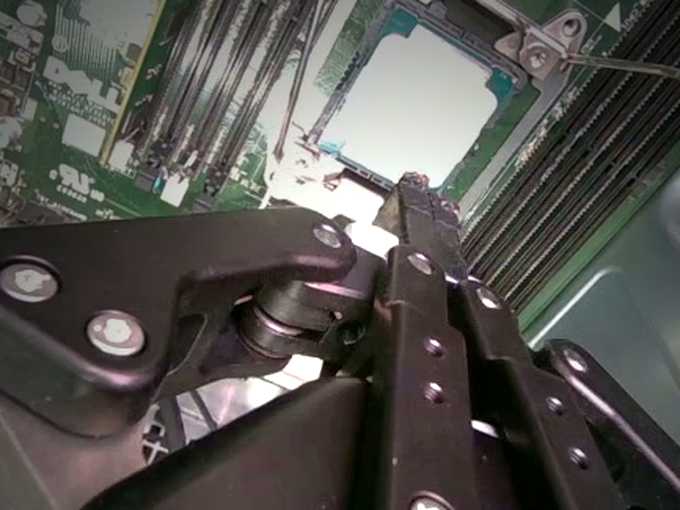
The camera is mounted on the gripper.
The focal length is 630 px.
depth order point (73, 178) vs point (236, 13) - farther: Point (73, 178).
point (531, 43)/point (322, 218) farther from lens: Point (531, 43).
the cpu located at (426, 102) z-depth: 199 millimetres.
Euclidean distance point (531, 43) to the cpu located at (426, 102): 36 millimetres.
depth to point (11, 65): 211 millimetres.
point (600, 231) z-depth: 226 millimetres.
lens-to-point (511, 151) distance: 212 millimetres.
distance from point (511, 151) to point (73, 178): 159 millimetres.
